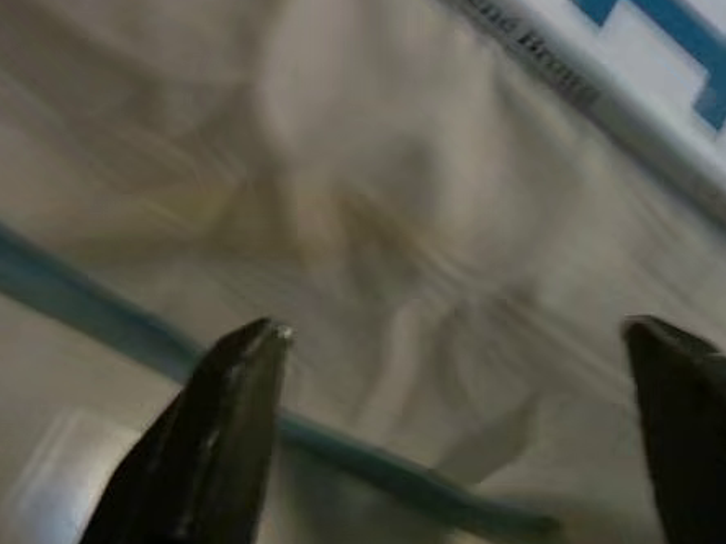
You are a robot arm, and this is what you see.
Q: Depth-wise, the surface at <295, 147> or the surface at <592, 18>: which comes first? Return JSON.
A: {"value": "surface at <592, 18>"}
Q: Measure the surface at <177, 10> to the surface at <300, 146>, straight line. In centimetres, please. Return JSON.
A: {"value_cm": 4}
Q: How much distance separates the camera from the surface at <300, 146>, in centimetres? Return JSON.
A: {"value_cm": 15}
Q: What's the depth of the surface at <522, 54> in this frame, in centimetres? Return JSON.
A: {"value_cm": 13}
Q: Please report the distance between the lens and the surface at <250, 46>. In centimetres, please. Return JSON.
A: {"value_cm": 13}
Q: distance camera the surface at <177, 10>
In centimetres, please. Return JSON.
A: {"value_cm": 13}
